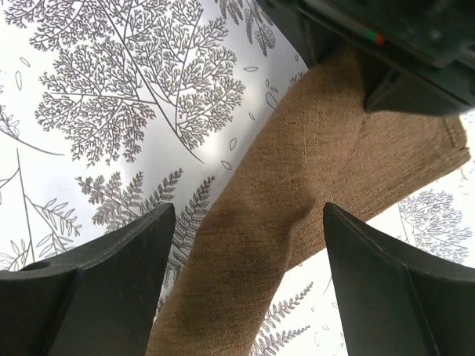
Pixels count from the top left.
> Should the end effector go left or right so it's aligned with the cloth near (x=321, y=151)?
right
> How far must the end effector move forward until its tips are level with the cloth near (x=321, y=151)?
21 millimetres
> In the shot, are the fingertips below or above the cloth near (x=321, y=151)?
below
